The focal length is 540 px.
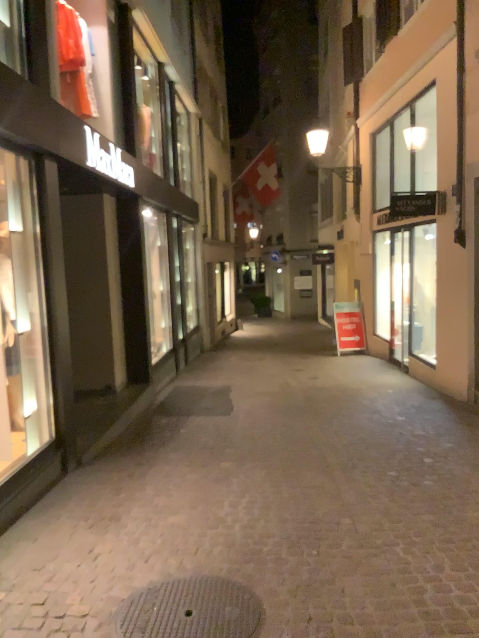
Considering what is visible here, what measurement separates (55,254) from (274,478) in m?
2.55

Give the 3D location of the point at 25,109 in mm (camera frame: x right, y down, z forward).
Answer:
(-1494, -1417, 3752)

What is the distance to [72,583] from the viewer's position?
2.83 m

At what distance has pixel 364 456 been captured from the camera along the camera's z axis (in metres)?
4.75

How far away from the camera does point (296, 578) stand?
113 inches

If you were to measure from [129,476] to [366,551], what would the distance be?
206 cm

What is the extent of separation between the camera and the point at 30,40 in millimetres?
4148

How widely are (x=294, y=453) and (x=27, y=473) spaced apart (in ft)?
7.50

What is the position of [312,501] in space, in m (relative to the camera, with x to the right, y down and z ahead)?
(0.53, 1.36, 3.85)

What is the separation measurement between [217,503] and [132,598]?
3.89 ft

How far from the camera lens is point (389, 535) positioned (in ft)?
10.8

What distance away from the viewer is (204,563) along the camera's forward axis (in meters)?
3.02

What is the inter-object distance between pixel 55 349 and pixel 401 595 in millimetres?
3134

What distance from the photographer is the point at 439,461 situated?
4527 mm

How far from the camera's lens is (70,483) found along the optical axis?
4.18m

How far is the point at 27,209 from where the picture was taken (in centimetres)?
410

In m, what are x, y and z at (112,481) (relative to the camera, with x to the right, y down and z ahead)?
(-1.00, 1.34, 4.26)
